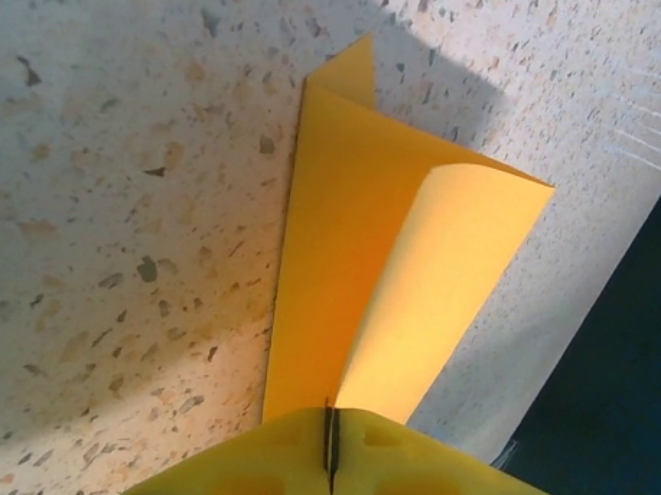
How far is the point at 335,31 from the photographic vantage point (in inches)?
3.44

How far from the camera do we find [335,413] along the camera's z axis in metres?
0.09

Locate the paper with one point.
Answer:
(397,264)

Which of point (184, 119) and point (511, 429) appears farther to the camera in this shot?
point (511, 429)

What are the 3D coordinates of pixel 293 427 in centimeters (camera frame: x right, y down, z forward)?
(-0.5, 2.6, 8.2)

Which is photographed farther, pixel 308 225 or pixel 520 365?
pixel 520 365

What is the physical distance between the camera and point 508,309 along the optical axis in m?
0.28

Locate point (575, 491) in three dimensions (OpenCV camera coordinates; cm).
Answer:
(28.7, 28.6, 66.3)

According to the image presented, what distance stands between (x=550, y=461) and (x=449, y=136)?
654 millimetres

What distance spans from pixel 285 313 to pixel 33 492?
0.05 metres

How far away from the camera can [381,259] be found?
9.9 centimetres

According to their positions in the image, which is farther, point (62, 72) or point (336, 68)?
point (336, 68)

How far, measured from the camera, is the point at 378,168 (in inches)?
3.65

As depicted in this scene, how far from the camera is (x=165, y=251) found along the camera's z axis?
0.276ft

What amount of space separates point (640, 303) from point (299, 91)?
2.144 ft

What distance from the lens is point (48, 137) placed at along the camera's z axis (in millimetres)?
62

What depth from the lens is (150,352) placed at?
0.307 ft
